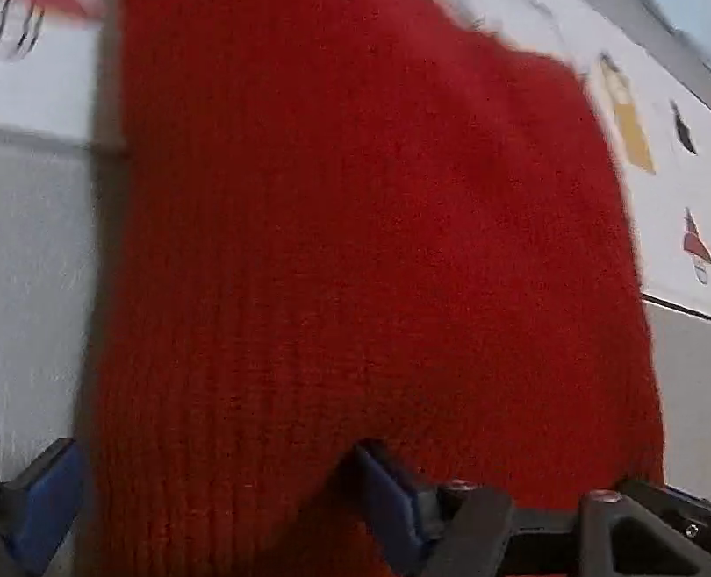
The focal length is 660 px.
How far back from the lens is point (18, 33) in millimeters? 216 millimeters
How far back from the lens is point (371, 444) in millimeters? 146 millimeters
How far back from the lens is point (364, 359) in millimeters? 156 millimeters
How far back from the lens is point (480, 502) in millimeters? 100 millimeters
